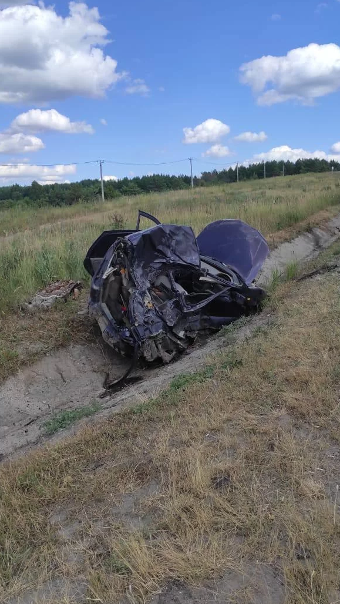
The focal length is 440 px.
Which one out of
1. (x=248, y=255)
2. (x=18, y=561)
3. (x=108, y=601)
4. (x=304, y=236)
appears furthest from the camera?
(x=304, y=236)

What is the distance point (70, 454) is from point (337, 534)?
2.03 m

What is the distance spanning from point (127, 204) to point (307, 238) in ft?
41.9

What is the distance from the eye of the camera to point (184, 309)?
20.9 ft

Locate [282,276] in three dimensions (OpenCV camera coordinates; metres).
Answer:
(2.67, -0.61, 10.27)

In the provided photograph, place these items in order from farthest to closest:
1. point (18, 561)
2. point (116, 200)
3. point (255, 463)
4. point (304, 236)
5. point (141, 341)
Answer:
point (116, 200) > point (304, 236) > point (141, 341) > point (255, 463) > point (18, 561)

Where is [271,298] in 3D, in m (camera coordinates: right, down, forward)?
(1.85, -0.07, 7.95)

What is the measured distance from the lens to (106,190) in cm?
4105

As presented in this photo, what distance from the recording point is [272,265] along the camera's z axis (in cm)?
1240

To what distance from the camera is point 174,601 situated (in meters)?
2.06

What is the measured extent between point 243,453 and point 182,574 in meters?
1.10

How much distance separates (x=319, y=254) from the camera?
13872mm

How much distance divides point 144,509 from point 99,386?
12.1 feet

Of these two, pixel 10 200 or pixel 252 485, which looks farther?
pixel 10 200

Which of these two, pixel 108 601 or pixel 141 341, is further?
pixel 141 341

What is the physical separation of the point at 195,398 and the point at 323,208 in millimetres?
20283

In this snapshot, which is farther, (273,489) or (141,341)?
(141,341)

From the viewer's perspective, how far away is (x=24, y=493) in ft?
9.95

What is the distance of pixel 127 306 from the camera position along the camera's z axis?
6.01 m

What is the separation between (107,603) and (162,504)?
691mm

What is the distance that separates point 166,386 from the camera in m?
4.87

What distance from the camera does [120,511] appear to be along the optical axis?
2.74 m

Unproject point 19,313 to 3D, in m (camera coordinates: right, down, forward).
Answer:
(-2.48, 0.19, 7.23)
